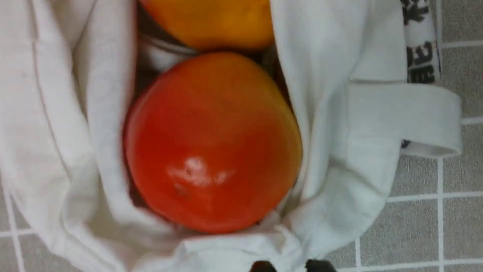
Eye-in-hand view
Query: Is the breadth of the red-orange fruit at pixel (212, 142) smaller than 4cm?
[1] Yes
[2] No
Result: 2
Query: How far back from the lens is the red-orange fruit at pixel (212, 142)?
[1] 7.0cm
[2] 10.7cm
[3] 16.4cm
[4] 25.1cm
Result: 3
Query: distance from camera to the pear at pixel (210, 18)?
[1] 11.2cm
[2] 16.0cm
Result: 2
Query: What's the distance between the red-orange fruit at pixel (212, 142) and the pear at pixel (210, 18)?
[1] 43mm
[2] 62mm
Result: 1
